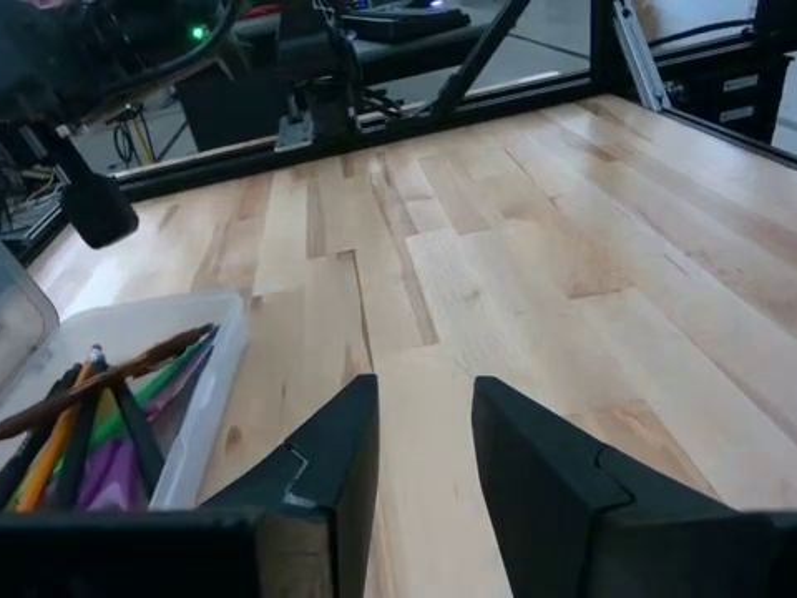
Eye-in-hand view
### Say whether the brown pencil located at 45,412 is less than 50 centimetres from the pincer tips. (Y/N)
Y

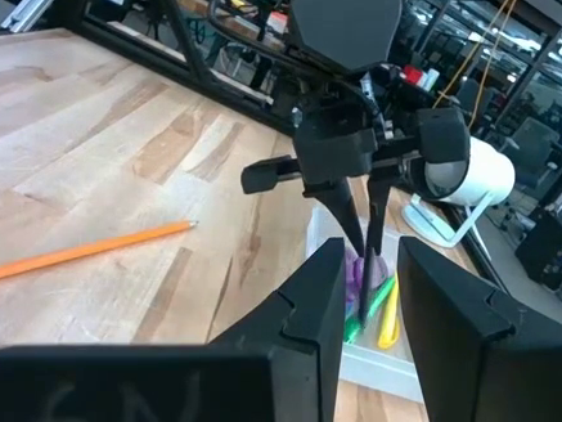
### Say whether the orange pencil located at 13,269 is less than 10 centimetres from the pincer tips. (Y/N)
N

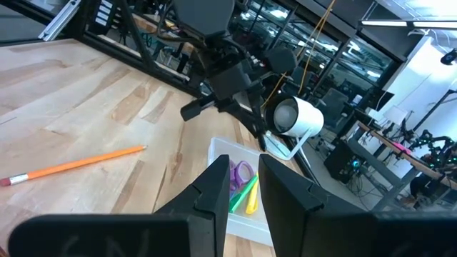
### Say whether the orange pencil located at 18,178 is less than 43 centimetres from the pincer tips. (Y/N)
Y

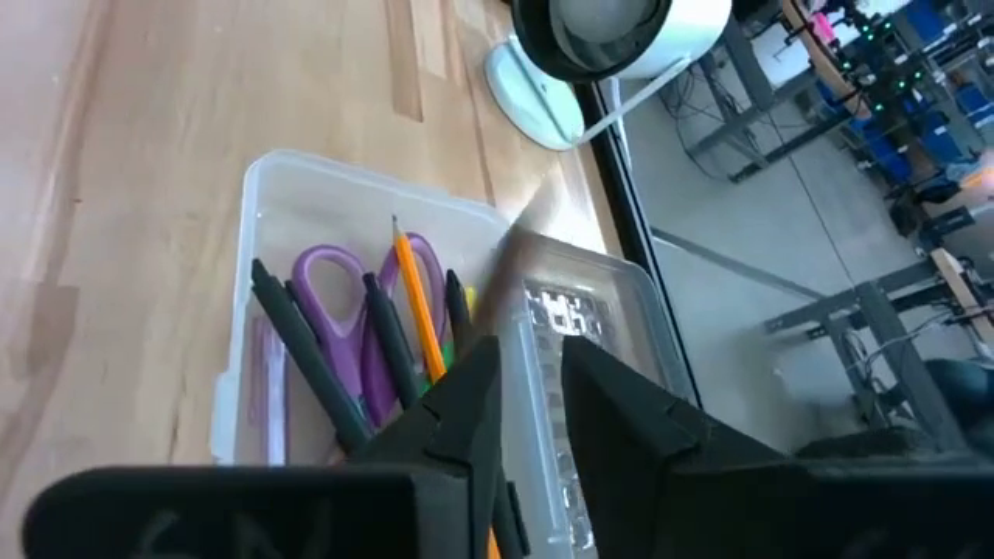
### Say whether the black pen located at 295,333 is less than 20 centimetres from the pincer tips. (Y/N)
Y

